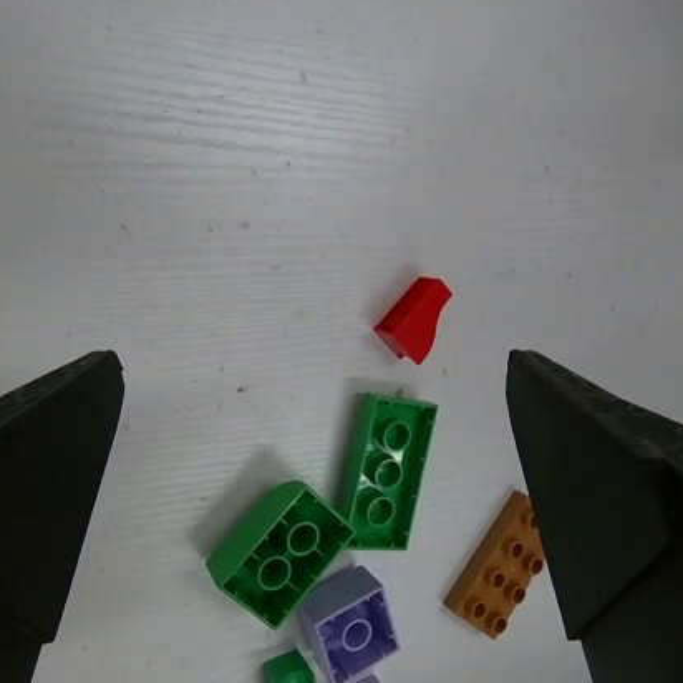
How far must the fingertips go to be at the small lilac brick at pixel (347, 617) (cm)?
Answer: 15.5 cm
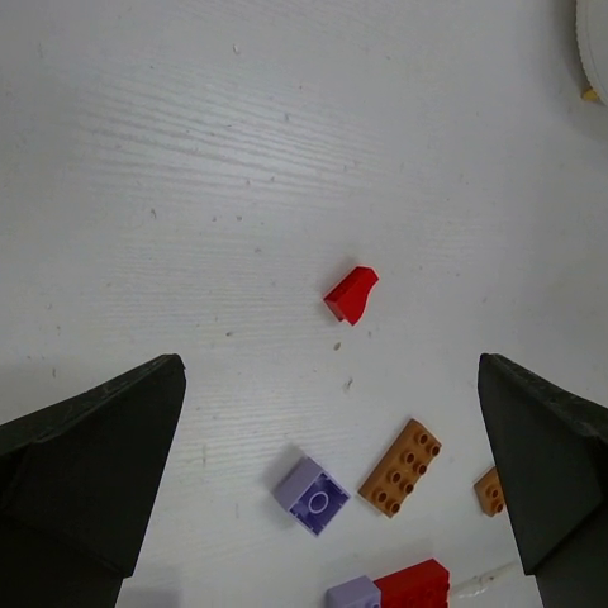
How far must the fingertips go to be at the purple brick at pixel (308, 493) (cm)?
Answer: 17.0 cm
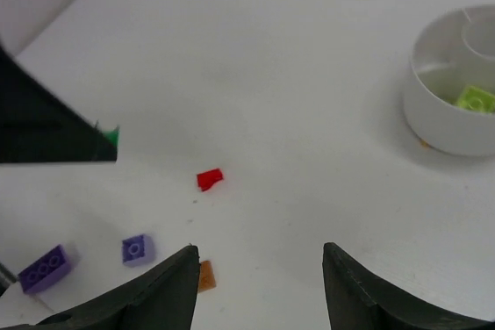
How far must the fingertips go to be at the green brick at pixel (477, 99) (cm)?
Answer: 30.0 cm
